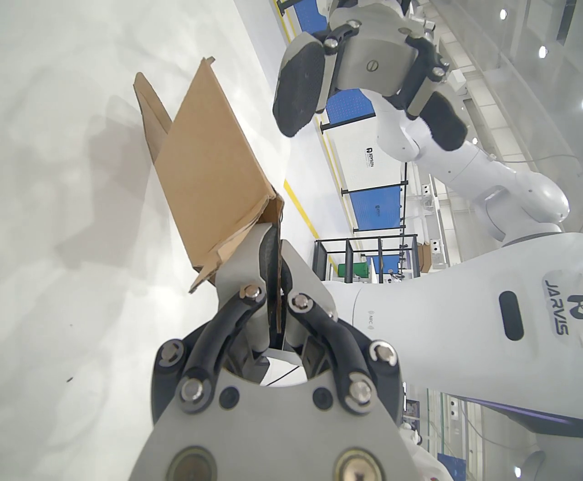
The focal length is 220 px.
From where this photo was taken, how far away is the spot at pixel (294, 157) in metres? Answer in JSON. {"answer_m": 2.22}
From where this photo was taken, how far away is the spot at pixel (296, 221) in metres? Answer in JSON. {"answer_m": 2.17}
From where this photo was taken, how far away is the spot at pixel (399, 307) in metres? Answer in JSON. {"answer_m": 0.43}
